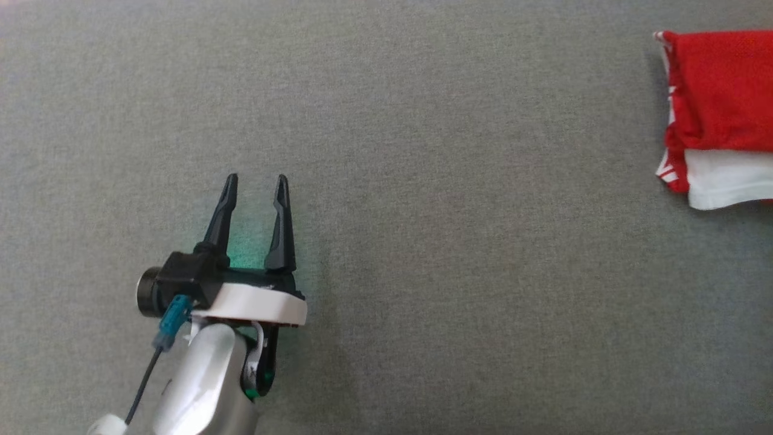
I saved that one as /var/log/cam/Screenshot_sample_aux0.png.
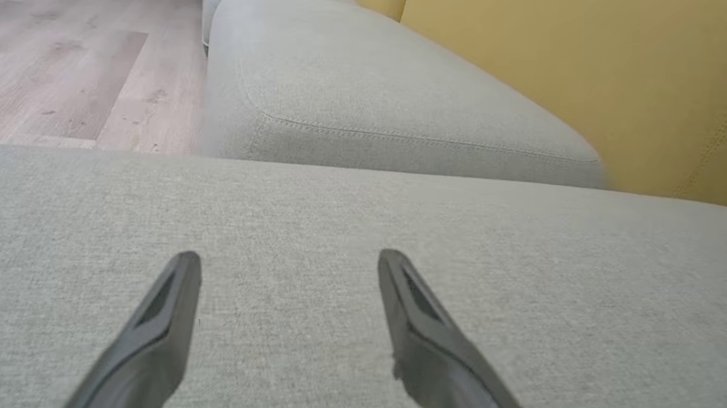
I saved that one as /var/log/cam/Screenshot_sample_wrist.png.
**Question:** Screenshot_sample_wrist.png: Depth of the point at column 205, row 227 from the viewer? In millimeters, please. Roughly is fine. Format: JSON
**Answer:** {"answer_mm": 218}

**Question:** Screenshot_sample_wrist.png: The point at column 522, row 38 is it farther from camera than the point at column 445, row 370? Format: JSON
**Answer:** {"answer": true}

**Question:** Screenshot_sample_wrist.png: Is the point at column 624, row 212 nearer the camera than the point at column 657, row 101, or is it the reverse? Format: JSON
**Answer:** {"answer": "point at column 624, row 212"}

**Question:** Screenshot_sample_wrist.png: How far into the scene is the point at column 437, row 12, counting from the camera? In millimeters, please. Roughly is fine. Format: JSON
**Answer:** {"answer_mm": 1337}

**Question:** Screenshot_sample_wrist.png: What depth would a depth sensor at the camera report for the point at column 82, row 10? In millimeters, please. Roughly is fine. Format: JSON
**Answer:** {"answer_mm": 2061}

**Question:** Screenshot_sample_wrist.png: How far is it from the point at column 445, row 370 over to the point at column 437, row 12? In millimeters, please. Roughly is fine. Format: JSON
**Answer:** {"answer_mm": 1396}

